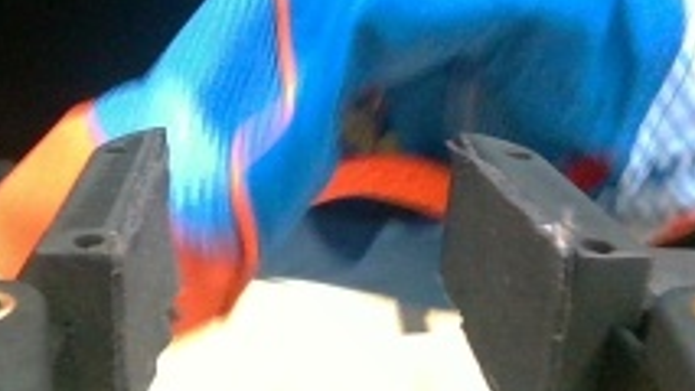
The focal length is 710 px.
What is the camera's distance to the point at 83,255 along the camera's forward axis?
0.07 m

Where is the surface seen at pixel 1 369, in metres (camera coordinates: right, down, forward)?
(-0.030, 0.015, 0.059)

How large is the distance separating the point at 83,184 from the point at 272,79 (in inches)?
2.59

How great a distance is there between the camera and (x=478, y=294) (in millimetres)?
100

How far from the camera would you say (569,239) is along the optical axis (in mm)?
80

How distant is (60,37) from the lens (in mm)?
1369

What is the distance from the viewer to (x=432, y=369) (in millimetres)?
483

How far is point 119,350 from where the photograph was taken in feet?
0.24

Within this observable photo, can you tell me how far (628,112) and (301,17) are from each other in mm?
68

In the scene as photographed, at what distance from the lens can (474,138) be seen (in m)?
0.11

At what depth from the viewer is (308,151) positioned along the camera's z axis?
0.14 m

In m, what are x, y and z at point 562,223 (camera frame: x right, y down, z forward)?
(0.024, 0.003, 0.083)

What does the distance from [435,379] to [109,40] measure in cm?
111.4

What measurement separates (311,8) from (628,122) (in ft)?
0.22

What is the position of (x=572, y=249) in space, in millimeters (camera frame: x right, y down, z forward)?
(23, 6, 78)

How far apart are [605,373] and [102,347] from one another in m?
0.06

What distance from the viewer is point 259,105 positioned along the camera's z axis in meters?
0.14
